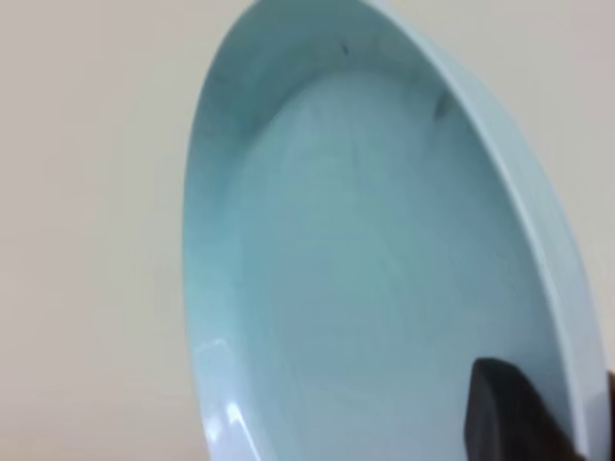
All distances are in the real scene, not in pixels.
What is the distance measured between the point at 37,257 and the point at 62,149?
0.386 feet

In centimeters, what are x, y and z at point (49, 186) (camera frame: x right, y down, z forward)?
(-24.9, -6.1, 59.2)

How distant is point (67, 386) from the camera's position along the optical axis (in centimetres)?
62.5

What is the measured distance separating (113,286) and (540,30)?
0.438 metres

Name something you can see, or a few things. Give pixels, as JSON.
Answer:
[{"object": "light-blue plate", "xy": [384, 279]}]

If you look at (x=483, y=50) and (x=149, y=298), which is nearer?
(x=483, y=50)

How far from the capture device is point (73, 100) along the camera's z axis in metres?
0.571

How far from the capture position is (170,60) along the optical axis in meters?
0.533

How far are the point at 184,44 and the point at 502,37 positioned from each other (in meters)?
0.268

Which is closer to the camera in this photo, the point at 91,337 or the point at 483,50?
the point at 483,50

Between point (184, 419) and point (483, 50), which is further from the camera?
point (184, 419)

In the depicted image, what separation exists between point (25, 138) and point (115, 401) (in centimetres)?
28.2

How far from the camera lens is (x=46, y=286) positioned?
24.02 inches

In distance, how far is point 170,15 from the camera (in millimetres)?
524

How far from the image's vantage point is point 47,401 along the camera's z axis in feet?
2.102

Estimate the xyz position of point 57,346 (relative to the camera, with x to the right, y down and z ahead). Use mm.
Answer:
(-252, 103, 617)

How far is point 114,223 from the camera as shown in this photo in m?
0.574

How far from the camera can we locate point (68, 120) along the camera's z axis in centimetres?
57.6
